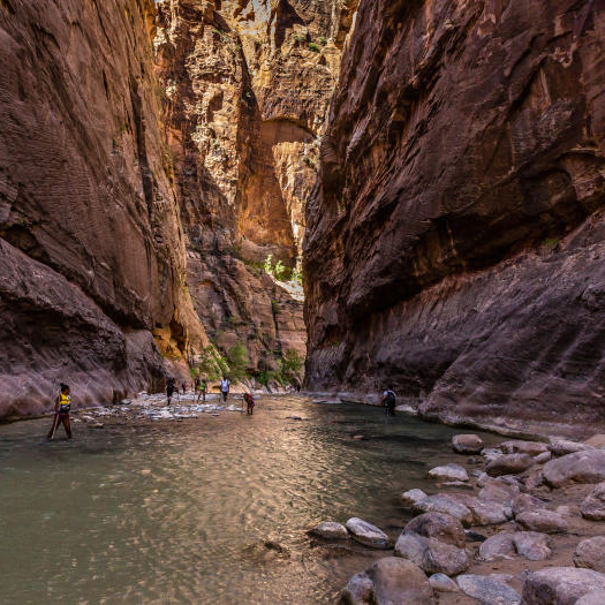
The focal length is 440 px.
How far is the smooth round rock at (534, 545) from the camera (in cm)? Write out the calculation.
Edge pixels: (513, 545), (549, 545)
Actual span ≈ 32.0 cm
Apparent span = 549 - 513 = 36 px
Depth = focal length × actual span / apparent span = 440 × 32.0 / 36 = 391.1 cm
